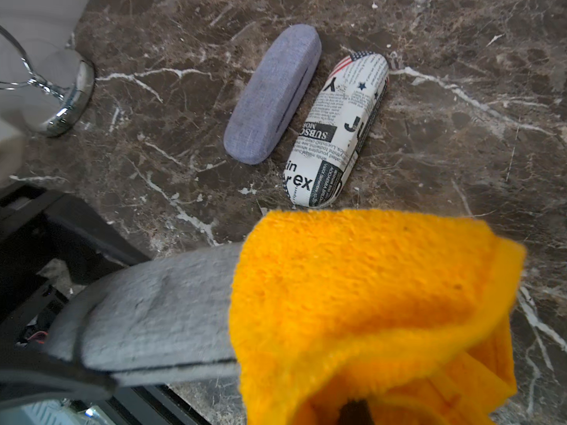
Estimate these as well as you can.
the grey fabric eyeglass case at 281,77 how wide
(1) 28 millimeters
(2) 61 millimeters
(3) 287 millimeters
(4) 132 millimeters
(2)
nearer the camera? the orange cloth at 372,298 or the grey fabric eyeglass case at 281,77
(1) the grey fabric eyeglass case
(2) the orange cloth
(2)
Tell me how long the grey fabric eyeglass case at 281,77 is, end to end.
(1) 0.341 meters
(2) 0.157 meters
(2)
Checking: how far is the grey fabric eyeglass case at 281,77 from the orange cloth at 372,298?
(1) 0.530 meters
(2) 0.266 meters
(2)
